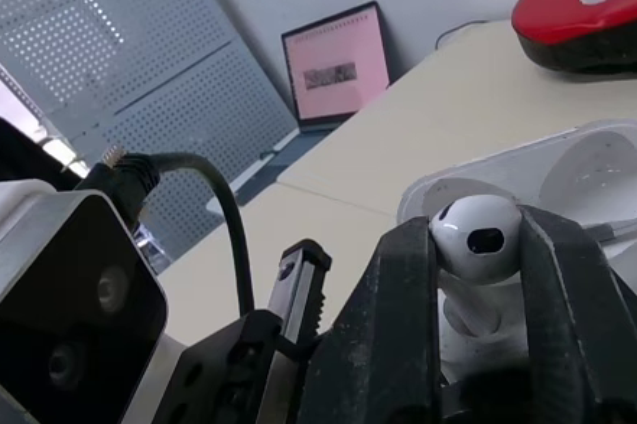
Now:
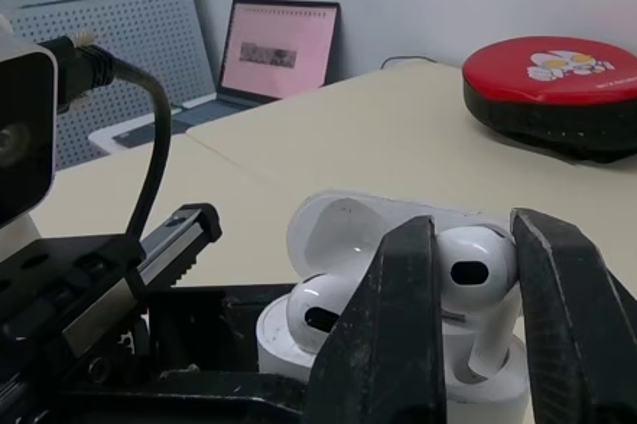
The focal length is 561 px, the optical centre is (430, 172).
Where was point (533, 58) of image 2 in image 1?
out of view
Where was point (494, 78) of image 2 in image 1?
[547, 20]
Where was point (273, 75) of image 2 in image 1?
[342, 92]
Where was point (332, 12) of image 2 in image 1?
[372, 11]
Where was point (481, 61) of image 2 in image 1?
[528, 6]
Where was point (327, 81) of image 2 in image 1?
[391, 79]
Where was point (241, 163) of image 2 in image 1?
[334, 191]
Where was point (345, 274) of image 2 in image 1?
hidden
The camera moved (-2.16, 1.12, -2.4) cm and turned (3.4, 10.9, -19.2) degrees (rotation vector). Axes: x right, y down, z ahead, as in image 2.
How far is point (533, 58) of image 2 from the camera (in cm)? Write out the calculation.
Same point in image 1: out of view, so can't triangulate
Estimated depth ≈ 70.3 cm
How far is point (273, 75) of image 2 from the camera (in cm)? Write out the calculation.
Same point in image 1: (342, 92)
Lens distortion: small
With the camera's turn undone = (342, 92) rotated by (-3.4, -10.9, 19.2) degrees = (259, 79)
Parallax in x = 259 - 273 = -14 px
Pixels from centre = 259 - 430 = -171 px
Depth = (focal length · move right - pixels from centre · move ahead) / parallax = (561 · (-2.16) - (-171) · (-2.4)) / (-14) = (-1211.76 - 410.4) / (-14) = -1622.16 / (-14) = 115.9 cm
